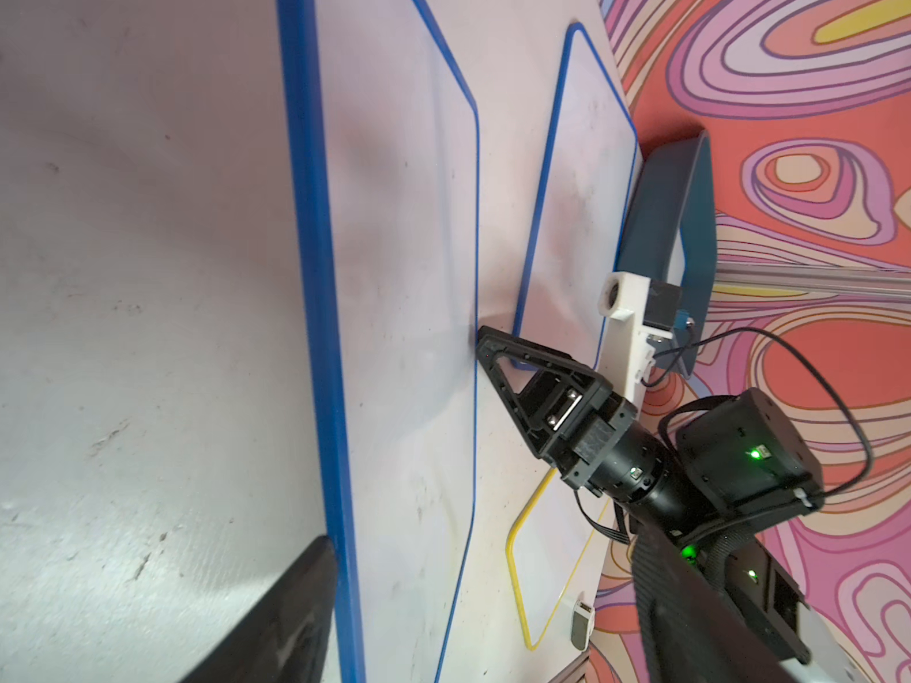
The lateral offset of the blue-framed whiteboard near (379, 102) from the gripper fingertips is 4.9 centimeters to the left.
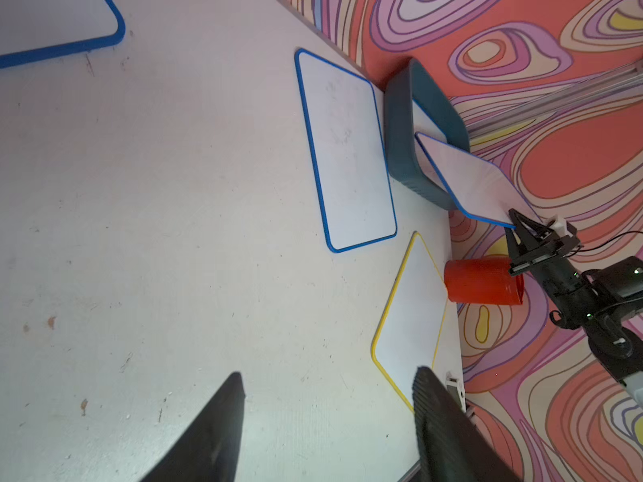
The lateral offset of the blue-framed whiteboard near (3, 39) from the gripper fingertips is 22.9 centimeters to the left.
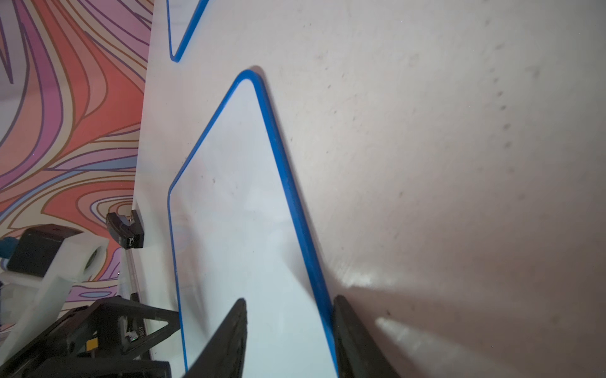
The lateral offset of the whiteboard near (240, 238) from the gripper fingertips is 4.0 centimeters to the left.
